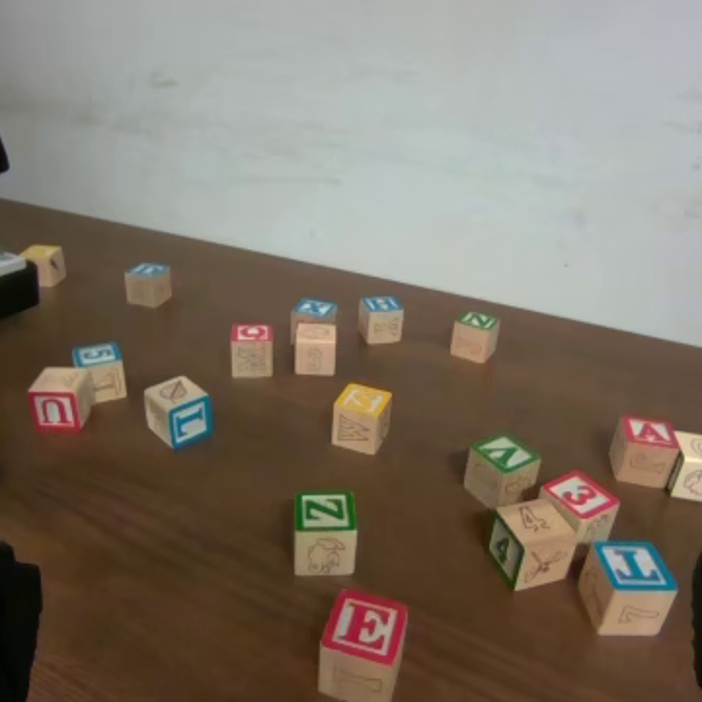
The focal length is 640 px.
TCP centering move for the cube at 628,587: Right 0.13 meters, then down 0.14 meters.
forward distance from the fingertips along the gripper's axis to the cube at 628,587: 0.14 meters.
